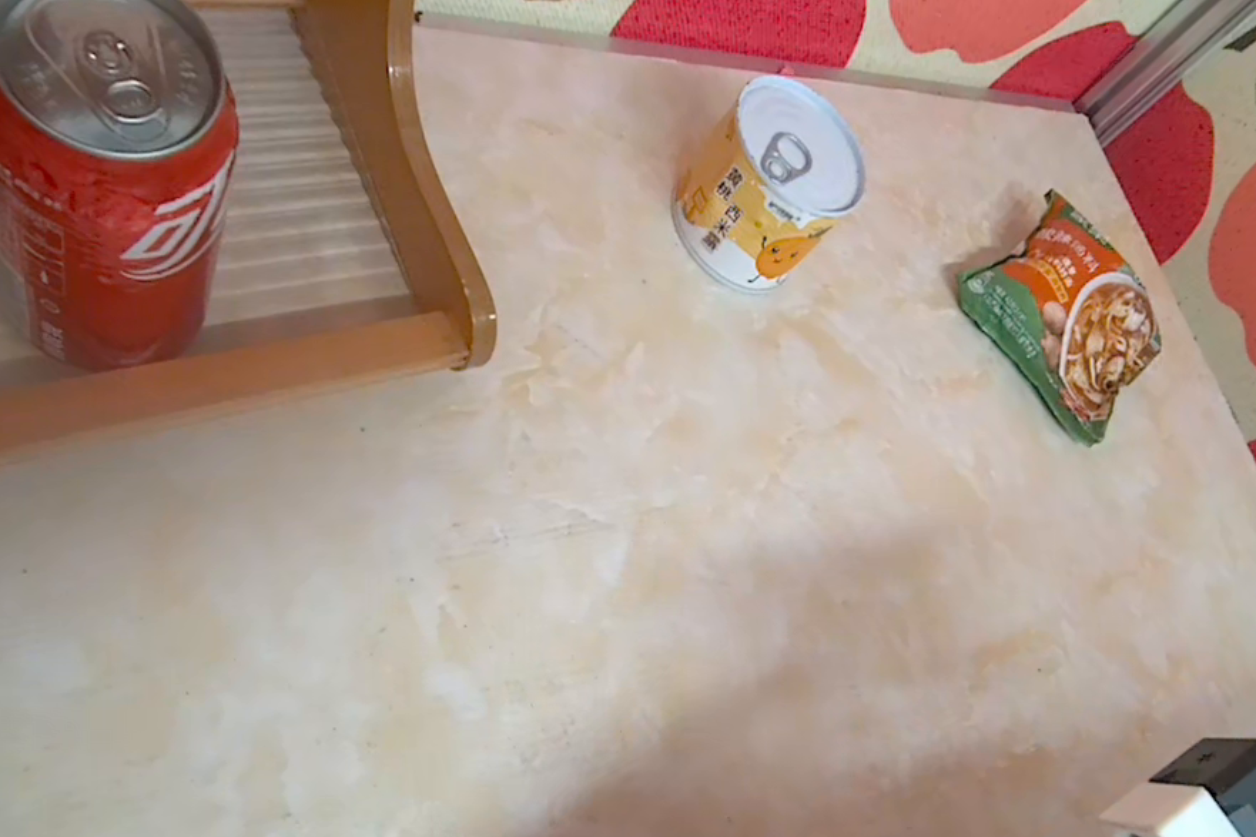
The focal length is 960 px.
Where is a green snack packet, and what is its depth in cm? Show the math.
Location: (1061, 305)
Edge pixels: (1009, 256), (1130, 382)
Size in the image = √((1130 − 1009)² + (382 − 256)²) = 175 px
True size ≈ 10.8 cm
Distance from the camera = focal length × true size / size in the image = 960 × 10.8 / 175 = 59.2 cm
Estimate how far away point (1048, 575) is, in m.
0.52
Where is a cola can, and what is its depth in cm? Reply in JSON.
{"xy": [101, 110], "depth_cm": 23.5}
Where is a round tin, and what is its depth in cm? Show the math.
Location: (776, 176)
Edge pixels: (707, 143), (828, 230)
Size in the image = √((828 − 707)² + (230 − 143)²) = 149 px
True size ≈ 6.9 cm
Distance from the camera = focal length × true size / size in the image = 960 × 6.9 / 149 = 44.5 cm
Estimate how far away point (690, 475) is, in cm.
43.1
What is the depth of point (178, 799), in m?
0.29
